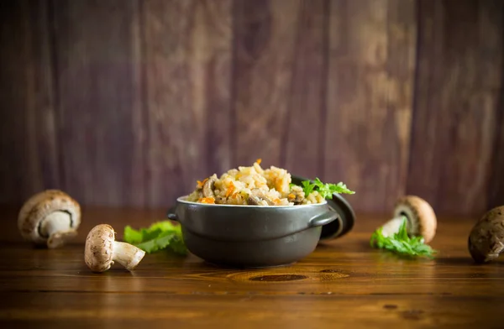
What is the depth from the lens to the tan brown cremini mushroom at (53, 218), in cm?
61.3
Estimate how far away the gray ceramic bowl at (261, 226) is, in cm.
51.2
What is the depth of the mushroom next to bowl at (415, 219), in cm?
65.3
